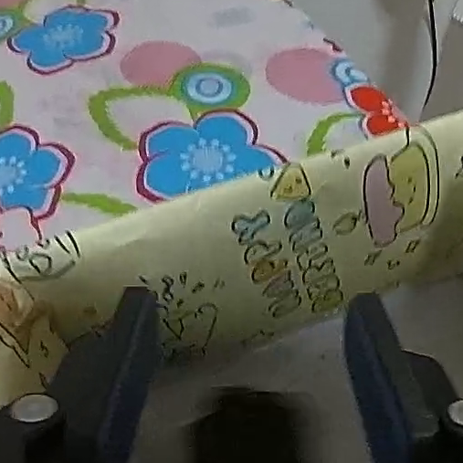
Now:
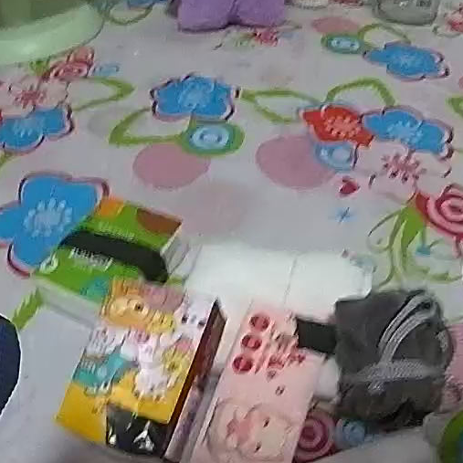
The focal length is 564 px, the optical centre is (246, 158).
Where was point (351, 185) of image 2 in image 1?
out of view
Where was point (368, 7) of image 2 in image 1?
out of view
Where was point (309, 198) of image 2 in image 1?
out of view
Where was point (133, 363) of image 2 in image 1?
out of view
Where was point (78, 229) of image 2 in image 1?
out of view
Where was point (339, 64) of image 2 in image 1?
out of view
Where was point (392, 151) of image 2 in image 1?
out of view
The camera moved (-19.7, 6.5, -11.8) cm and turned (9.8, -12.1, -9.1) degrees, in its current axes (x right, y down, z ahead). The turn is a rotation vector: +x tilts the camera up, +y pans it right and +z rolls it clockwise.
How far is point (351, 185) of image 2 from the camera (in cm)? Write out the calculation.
In image 1: out of view, so can't triangulate
Depth ~ 36.7 cm
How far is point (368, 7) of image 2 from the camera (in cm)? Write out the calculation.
In image 1: out of view, so can't triangulate
Depth ~ 66.8 cm
